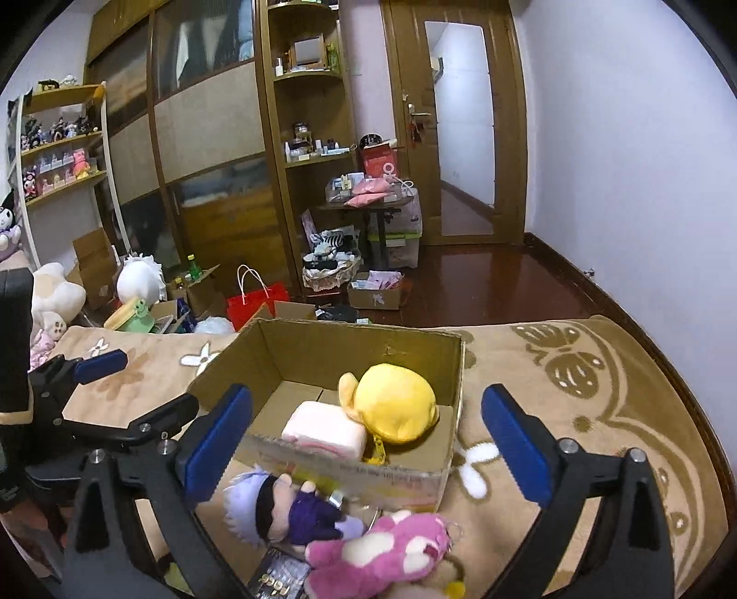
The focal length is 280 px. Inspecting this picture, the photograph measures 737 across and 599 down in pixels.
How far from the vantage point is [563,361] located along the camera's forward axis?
1.107 feet

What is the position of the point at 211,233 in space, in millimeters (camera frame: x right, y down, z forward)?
(-882, -410, 1400)

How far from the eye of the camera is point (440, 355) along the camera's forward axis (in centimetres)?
27.5

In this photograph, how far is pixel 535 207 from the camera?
1708 mm

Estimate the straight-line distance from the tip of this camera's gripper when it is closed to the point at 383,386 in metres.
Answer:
0.14

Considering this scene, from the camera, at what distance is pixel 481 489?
0.22 metres

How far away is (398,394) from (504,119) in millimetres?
1988

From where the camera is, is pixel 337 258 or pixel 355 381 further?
pixel 337 258

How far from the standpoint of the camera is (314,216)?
58.63 inches

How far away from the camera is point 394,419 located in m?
0.25

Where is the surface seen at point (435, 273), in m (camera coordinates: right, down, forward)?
(0.402, -0.192, 1.650)

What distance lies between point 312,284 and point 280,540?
3.844 feet

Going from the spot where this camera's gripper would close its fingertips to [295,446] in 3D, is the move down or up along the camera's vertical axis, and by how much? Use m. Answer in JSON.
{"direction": "down", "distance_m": 0.063}

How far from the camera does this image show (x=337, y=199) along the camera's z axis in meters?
1.23

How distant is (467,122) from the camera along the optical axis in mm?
1522

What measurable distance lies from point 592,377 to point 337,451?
1.148 ft

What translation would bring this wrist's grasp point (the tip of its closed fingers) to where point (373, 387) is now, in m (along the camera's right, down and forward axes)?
(0.004, 0.040, 0.131)

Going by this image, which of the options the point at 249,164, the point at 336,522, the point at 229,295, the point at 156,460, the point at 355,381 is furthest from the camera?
the point at 229,295

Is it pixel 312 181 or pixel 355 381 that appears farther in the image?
pixel 312 181

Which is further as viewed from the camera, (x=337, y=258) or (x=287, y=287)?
(x=287, y=287)

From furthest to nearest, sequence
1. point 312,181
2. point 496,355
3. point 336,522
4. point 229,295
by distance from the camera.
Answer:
point 229,295 → point 312,181 → point 496,355 → point 336,522

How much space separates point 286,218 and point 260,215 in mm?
190

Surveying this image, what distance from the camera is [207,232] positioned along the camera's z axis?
1397mm

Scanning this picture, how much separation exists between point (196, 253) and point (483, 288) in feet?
5.47

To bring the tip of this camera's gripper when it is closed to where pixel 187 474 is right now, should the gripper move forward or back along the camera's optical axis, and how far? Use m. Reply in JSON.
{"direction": "back", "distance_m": 0.073}

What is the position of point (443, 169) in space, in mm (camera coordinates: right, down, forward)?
(514, -927, 1730)

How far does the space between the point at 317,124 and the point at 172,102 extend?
82.9cm
